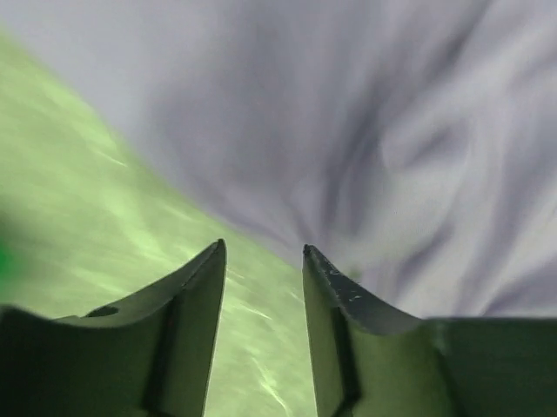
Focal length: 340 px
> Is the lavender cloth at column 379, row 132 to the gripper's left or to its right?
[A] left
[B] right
[B] right
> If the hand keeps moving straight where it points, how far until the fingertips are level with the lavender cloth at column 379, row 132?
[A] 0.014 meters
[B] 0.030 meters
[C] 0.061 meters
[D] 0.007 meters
[C] 0.061 meters
